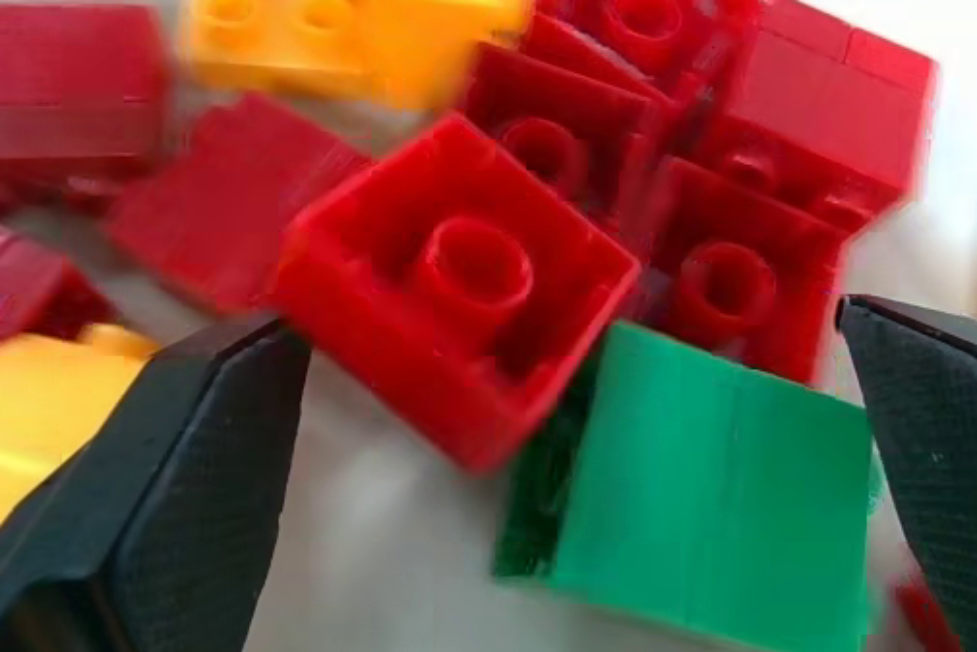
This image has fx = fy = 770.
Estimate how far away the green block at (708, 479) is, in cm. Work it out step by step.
Real span ≈ 3.3 cm
Endpoints: (667, 626), (741, 365)
Span in pixels = √((741 - 667)² + (626 - 365)²) = 271 px
Distance from the camera = focal length · real span / span in pixels = 770 · 3.3 / 271 = 9.4 cm
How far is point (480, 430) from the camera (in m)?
0.084
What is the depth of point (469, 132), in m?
0.094
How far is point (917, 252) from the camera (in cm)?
14.1
